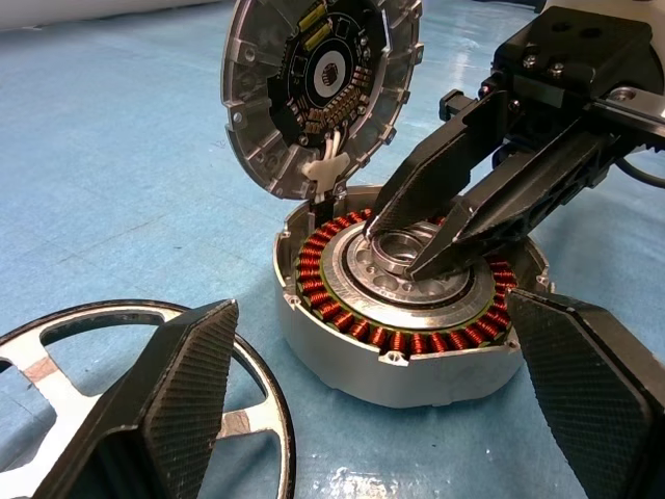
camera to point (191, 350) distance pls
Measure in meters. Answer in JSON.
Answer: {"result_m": 0.076}
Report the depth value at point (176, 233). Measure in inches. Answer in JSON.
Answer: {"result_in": 7.6}
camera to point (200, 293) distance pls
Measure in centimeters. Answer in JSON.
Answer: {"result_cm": 16.8}
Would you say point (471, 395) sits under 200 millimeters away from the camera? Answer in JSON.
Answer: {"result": true}
